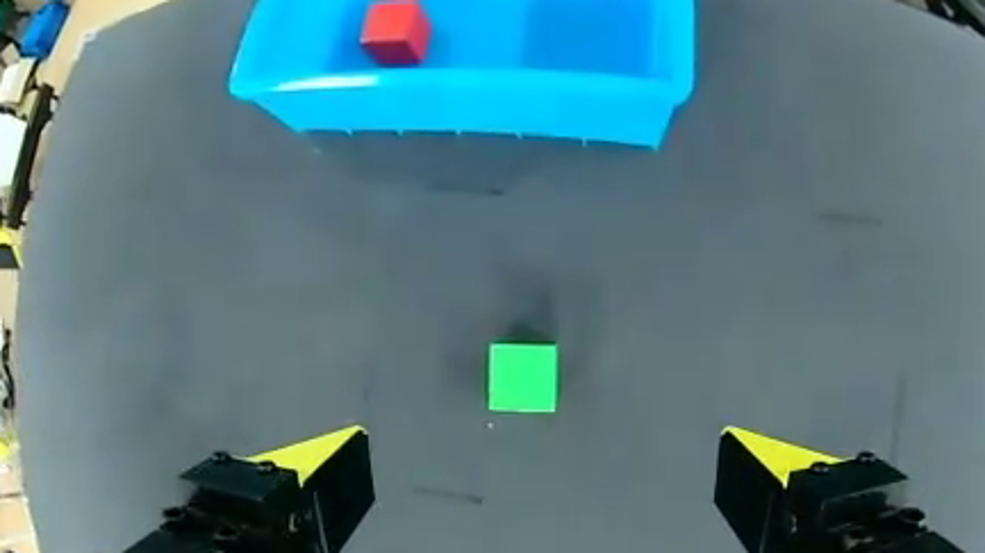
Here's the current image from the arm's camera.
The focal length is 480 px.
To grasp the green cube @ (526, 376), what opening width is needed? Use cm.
3.0 centimetres
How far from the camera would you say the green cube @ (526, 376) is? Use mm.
202 millimetres
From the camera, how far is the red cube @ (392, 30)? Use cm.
22.9 centimetres
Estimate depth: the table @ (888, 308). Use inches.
8.9 inches
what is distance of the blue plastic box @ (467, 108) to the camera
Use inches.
8.5 inches
